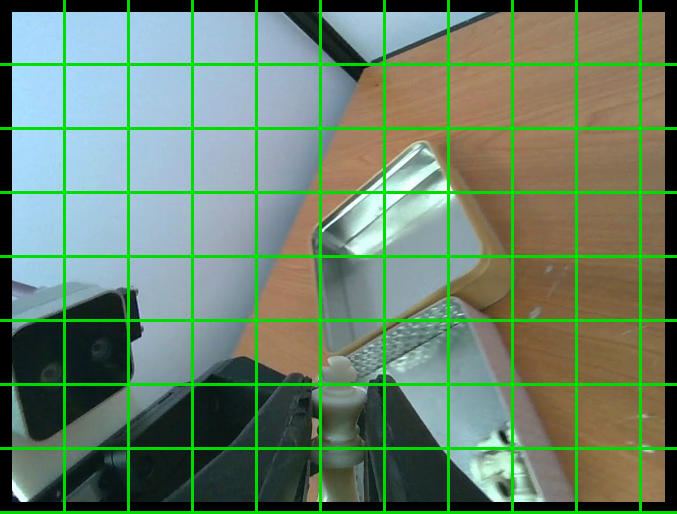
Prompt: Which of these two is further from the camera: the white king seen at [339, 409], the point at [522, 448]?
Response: The point at [522, 448]

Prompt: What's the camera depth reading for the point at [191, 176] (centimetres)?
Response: 61.4 centimetres

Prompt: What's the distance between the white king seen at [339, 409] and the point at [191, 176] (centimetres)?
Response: 59.4 centimetres

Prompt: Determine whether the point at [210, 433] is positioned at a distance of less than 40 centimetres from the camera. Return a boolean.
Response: True

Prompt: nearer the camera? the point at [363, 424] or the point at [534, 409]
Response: The point at [363, 424]

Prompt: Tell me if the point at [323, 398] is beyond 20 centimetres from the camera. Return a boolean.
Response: False

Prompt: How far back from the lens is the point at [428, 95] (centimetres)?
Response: 54.3 centimetres

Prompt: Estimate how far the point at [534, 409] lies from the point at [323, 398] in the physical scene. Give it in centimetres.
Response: 25.7 centimetres

